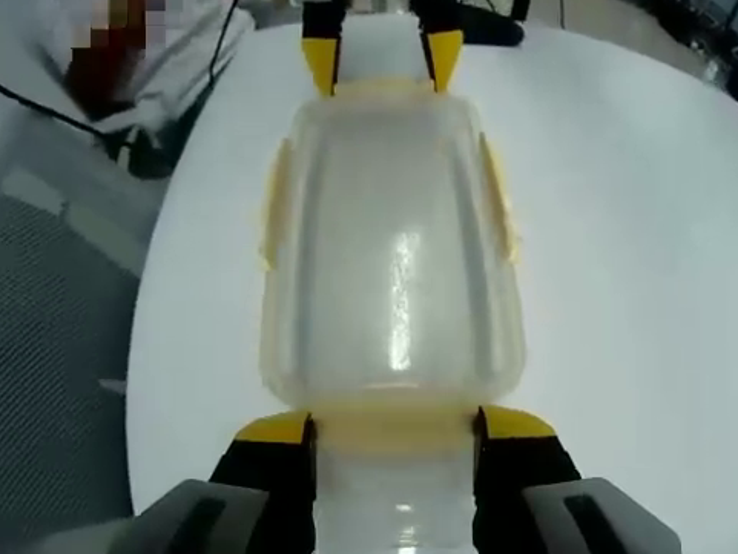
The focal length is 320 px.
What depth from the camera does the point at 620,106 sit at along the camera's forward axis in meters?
0.23

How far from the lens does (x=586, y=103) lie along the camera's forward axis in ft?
0.77

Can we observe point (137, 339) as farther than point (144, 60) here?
No

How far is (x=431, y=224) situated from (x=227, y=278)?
0.436 ft

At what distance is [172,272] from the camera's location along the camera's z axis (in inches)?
8.06

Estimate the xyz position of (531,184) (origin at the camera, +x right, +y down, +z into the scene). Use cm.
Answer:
(11.5, -6.4, 20.3)

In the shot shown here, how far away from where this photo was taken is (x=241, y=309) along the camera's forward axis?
0.625 ft

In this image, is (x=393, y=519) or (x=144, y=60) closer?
(x=393, y=519)

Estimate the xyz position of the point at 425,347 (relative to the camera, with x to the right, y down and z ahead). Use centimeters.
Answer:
(2.7, 3.5, 15.5)

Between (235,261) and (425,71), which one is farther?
(425,71)

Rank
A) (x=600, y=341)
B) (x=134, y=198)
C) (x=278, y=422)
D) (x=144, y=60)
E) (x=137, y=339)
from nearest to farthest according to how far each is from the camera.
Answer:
(x=278, y=422)
(x=600, y=341)
(x=137, y=339)
(x=134, y=198)
(x=144, y=60)

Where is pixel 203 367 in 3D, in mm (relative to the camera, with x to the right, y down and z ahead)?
(-104, 58, 179)

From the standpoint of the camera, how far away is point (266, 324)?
0.19 metres

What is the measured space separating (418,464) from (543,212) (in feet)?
0.57

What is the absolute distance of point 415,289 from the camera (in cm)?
16.6

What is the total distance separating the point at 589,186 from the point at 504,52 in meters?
0.19

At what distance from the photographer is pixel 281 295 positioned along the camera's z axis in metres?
0.19

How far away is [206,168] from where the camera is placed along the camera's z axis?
0.776 ft

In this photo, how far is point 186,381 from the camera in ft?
0.58

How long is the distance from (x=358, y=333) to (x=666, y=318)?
216mm

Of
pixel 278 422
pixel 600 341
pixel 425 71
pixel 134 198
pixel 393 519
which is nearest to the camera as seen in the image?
pixel 278 422

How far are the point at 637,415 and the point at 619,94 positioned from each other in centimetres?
33.1

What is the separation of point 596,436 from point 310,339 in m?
0.18
